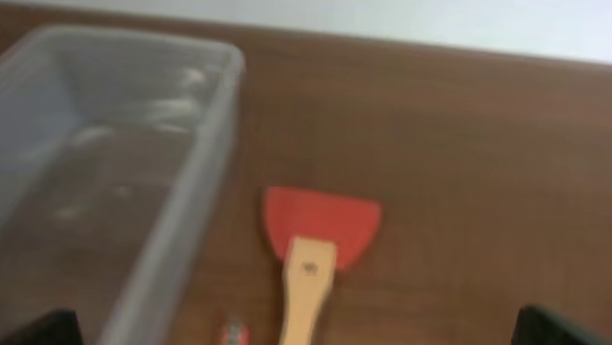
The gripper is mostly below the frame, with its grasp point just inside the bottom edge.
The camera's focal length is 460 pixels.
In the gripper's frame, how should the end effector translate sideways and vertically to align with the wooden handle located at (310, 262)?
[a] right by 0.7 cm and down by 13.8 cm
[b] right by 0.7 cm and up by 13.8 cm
[a]
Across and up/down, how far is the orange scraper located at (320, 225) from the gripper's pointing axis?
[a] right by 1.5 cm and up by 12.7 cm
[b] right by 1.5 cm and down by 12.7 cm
[b]
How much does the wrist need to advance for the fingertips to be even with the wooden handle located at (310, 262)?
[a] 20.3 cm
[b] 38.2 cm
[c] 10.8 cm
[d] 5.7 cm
[a]
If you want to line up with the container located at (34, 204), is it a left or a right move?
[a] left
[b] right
[a]
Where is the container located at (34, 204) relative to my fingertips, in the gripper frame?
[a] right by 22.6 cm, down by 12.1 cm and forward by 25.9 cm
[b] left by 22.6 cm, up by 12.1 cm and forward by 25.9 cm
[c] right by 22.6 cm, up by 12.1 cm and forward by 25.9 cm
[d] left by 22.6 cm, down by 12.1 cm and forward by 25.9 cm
[d]
